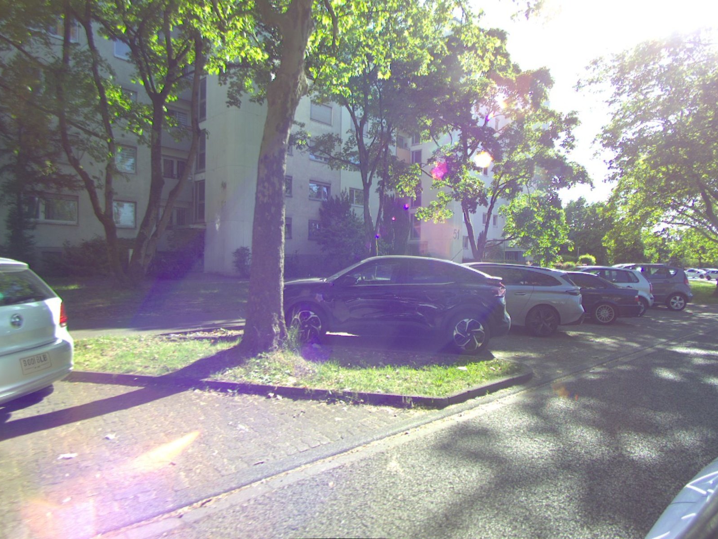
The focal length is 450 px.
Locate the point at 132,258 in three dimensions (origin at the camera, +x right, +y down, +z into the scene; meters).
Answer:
(-7.14, -0.33, 13.76)

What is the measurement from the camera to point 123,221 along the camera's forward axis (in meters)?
22.7

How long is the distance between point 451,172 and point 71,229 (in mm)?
18679

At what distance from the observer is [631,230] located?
46.7m

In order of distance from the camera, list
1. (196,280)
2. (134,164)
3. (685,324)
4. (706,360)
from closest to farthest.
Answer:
(706,360), (685,324), (196,280), (134,164)

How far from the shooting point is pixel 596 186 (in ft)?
84.3

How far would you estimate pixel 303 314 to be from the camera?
7272 millimetres

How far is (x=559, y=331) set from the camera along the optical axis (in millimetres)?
9941

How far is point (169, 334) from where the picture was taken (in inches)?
282

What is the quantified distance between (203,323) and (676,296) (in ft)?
52.5

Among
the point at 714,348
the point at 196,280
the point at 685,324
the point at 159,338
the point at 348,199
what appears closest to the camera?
the point at 159,338

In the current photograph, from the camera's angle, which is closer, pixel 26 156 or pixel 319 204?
pixel 26 156

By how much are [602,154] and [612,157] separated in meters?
3.51

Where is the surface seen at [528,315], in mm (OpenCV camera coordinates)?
(3560, 930, 9516)

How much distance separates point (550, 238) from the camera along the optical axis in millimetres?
30536

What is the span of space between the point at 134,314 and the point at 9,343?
610cm

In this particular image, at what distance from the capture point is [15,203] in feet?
57.2

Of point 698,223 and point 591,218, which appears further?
point 591,218

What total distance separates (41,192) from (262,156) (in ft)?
63.0

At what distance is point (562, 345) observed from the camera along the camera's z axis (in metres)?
8.34

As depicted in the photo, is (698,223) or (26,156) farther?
(698,223)

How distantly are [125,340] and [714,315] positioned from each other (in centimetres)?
1668

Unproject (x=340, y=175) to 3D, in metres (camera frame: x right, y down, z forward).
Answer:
(-1.45, -6.86, 33.74)
